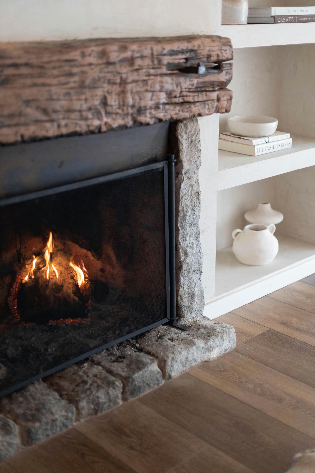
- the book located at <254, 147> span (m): 0.3
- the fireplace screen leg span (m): 0.6
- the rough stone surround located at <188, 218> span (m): 0.7
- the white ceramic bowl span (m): 0.2
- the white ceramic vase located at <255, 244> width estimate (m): 0.2
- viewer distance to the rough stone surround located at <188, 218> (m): 2.6
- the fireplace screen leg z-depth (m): 2.6
